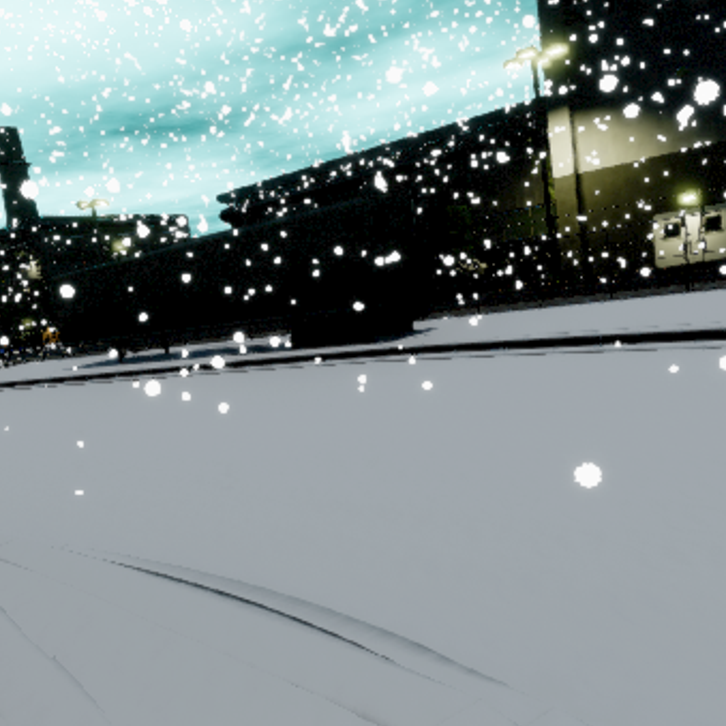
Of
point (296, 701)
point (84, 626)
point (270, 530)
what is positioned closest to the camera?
point (296, 701)

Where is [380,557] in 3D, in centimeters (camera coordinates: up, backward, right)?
(-137, -474, 10)

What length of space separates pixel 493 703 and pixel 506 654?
1.71 ft

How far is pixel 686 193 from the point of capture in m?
29.4

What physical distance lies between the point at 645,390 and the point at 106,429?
873cm

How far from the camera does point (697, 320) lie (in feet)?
42.0

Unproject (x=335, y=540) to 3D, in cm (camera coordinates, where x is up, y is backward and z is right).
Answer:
(-136, -514, -23)

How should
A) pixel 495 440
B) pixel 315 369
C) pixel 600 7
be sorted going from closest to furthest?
pixel 495 440, pixel 315 369, pixel 600 7

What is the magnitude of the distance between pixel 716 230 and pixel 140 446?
2672 centimetres

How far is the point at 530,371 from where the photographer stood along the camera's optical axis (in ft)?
38.7

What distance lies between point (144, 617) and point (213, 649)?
61cm

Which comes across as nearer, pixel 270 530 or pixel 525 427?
pixel 270 530

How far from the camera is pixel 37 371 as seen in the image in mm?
27773

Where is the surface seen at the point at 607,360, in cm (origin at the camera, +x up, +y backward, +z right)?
(-2, -1176, 389)

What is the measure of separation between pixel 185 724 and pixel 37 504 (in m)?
5.65

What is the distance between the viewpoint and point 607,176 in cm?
3385

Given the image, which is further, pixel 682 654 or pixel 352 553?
pixel 352 553

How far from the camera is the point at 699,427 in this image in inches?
278

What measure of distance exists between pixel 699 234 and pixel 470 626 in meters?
29.4

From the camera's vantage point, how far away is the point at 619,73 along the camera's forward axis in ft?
108

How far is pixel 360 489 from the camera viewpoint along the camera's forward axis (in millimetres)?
6387

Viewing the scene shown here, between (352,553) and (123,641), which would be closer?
(123,641)

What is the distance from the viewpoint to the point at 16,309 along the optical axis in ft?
247
